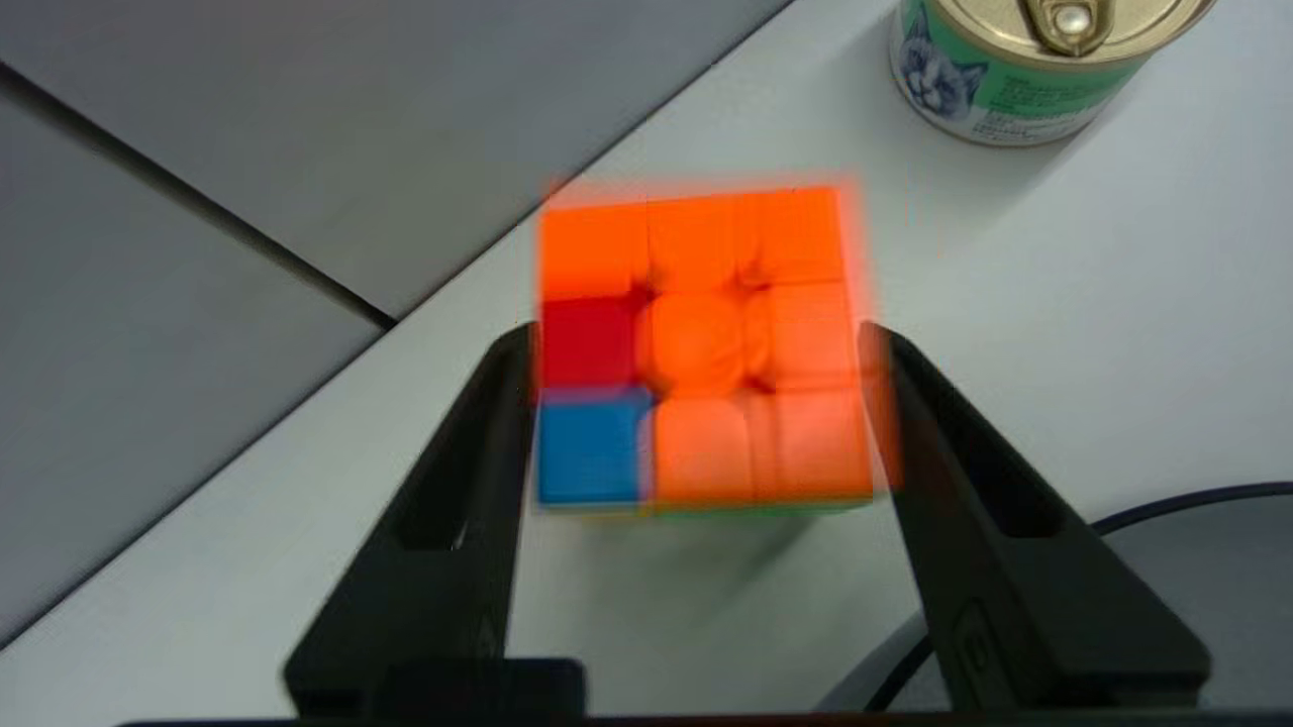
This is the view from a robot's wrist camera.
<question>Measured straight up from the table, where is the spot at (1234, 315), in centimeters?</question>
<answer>0.0</answer>
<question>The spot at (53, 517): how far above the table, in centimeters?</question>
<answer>2.6</answer>
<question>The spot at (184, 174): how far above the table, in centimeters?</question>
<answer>7.5</answer>
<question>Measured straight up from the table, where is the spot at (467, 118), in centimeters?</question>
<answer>4.3</answer>
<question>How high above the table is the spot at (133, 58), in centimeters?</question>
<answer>9.5</answer>
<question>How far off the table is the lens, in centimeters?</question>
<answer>16.9</answer>
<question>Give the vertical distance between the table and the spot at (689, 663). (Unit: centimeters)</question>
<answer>0.0</answer>
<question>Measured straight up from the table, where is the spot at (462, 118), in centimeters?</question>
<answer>4.4</answer>
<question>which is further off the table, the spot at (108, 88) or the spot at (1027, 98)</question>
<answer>spot at (108, 88)</answer>
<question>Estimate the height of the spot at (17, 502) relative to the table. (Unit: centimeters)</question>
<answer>3.6</answer>
